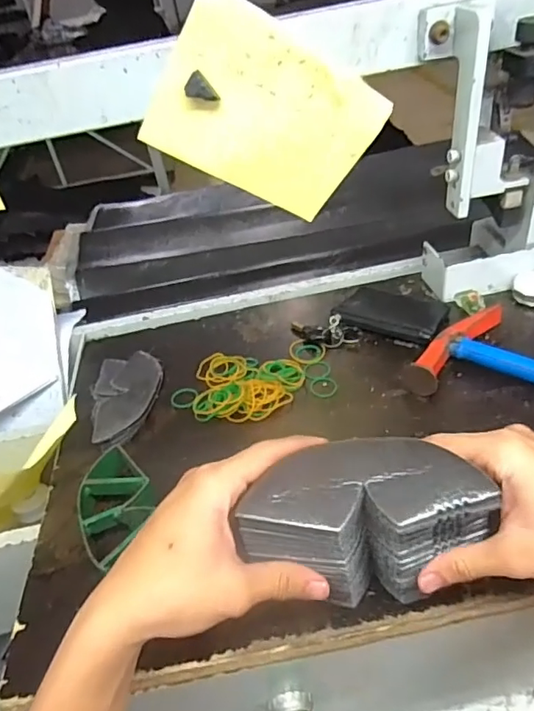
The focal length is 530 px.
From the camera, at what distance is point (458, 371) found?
0.520m

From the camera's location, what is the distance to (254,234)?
158.9cm

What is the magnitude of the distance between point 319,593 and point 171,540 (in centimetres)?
9.5

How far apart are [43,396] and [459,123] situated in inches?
22.90

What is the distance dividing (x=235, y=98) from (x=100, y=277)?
1036 mm

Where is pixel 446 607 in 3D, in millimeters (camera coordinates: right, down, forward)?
(118, 166, 347)

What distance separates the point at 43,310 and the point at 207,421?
11.51 inches

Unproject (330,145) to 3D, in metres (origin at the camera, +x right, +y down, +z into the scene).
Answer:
(0.066, -0.219, 0.551)

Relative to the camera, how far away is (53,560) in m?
0.415

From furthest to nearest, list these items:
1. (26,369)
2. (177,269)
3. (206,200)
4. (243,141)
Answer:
1. (206,200)
2. (177,269)
3. (26,369)
4. (243,141)

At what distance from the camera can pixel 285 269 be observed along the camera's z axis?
1348 mm

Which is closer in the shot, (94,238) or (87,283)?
(87,283)

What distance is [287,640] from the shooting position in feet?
1.131

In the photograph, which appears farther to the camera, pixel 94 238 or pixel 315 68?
pixel 94 238

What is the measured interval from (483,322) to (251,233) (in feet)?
3.708

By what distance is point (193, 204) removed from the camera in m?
1.866

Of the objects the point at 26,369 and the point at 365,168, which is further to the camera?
the point at 365,168

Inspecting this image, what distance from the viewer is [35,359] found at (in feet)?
2.220

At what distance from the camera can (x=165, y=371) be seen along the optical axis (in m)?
0.581

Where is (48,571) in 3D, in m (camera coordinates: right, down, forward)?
(-0.167, 0.166, 0.404)

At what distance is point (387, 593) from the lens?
35.8 cm

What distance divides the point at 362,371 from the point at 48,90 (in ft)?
1.303

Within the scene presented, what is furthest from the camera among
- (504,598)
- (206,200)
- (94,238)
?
(206,200)
